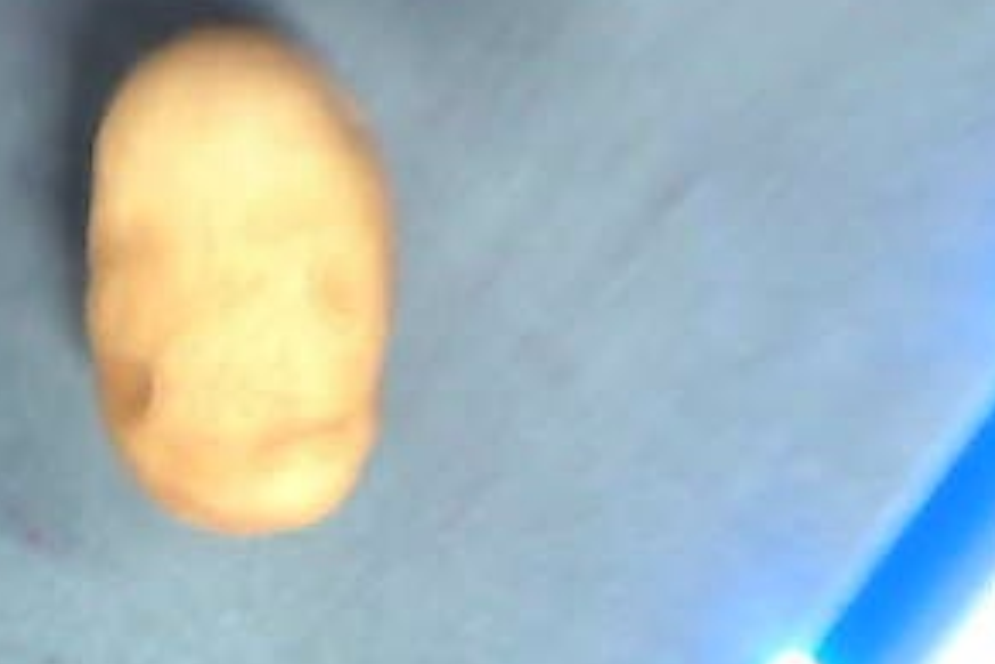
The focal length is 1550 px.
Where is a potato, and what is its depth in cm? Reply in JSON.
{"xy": [234, 278], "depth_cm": 29.1}
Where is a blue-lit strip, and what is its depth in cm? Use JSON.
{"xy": [979, 501], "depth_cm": 35.8}
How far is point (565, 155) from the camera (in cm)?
35.1
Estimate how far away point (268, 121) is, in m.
0.302
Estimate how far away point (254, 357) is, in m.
0.290
